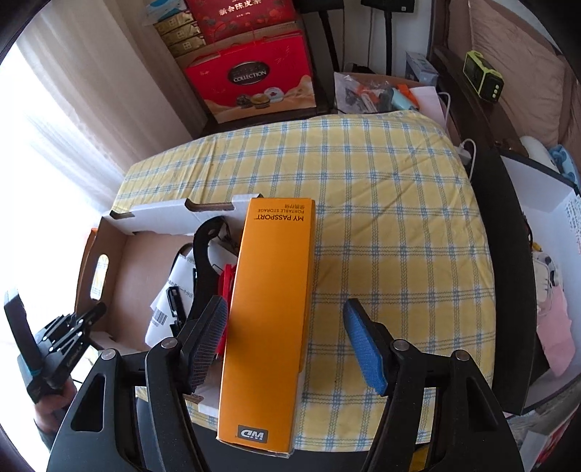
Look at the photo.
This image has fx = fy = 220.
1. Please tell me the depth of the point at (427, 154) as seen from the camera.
235 millimeters
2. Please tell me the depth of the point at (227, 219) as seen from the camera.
212 millimeters
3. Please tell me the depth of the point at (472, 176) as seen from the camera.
280 millimeters
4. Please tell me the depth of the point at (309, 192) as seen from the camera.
251 millimeters
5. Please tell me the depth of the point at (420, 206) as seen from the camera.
214 millimeters
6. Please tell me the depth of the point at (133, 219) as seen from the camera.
240 millimeters
